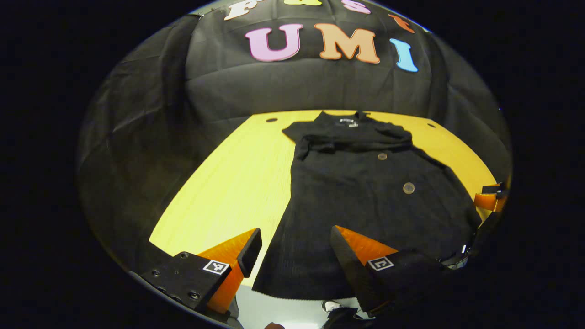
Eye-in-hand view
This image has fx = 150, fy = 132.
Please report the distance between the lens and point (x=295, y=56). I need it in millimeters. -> 524 millimeters
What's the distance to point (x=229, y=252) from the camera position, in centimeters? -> 8.8 centimeters
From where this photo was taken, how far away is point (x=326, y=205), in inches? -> 7.9 inches
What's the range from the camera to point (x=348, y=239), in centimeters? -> 10.8 centimeters
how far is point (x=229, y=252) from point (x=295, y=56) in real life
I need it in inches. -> 32.5 inches
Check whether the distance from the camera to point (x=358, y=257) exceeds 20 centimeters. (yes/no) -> No
